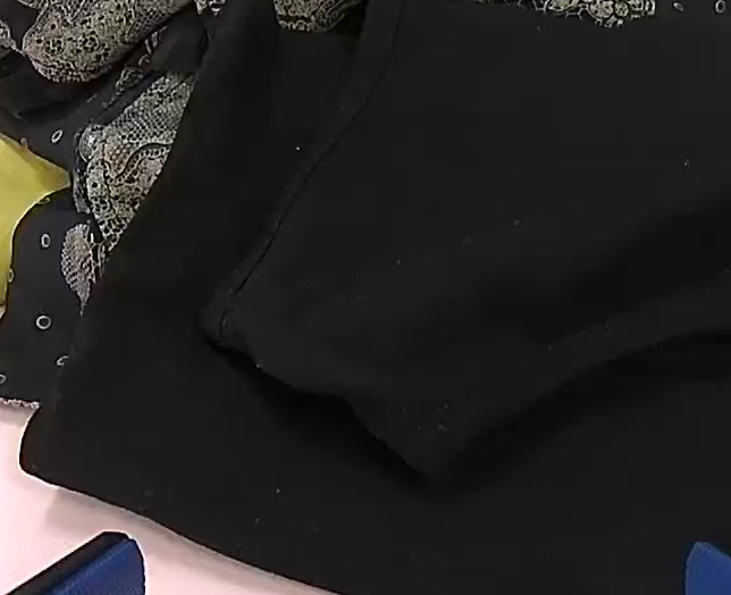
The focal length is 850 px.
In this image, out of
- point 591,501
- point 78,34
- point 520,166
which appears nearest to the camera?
point 591,501

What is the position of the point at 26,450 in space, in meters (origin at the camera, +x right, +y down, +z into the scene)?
(-0.089, 0.039, 0.206)

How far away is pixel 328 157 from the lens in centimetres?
25.0

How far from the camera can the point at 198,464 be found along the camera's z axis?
206 mm

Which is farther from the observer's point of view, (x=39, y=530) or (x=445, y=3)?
(x=445, y=3)

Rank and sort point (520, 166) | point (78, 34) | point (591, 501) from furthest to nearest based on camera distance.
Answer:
1. point (78, 34)
2. point (520, 166)
3. point (591, 501)

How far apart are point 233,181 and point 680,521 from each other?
0.500ft

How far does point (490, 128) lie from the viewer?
250mm

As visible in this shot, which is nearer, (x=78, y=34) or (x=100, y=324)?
(x=100, y=324)

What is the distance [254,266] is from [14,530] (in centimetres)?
10.2

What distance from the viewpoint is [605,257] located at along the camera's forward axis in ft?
0.676

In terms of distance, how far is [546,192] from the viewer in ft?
0.743

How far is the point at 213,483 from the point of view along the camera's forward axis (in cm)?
20.3

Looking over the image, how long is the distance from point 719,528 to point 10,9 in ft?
0.939

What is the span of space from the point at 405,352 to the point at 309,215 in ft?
0.186

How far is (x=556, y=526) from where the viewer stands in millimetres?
187

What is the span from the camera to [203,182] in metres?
0.236

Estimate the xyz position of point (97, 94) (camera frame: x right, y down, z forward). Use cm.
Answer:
(-10.0, -7.5, 29.4)

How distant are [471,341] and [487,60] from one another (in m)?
0.115

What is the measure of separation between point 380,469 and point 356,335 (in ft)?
0.108

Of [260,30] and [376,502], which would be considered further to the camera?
[260,30]

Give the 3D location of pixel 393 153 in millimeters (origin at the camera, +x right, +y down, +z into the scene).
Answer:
(8, -43, 248)

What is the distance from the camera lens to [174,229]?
0.231 meters
